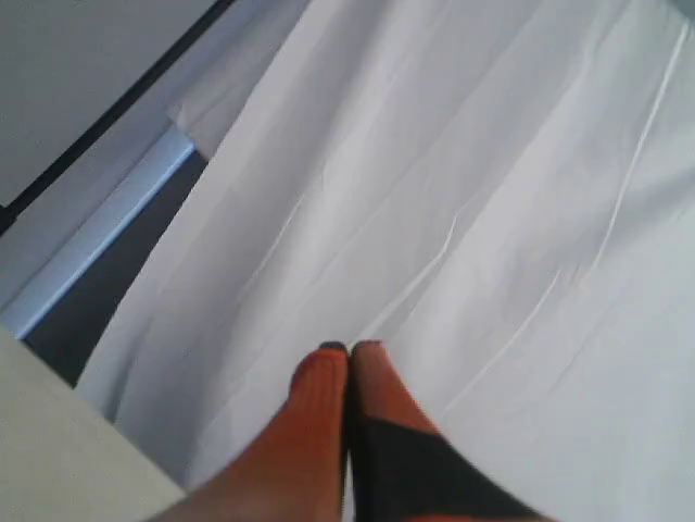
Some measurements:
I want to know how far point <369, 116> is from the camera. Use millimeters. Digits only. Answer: 778
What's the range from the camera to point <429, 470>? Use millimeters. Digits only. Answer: 70
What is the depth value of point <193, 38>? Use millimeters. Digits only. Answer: 832
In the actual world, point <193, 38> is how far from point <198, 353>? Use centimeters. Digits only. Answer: 48.0
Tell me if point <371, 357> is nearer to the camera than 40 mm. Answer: no
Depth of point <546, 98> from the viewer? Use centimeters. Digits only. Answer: 77.8
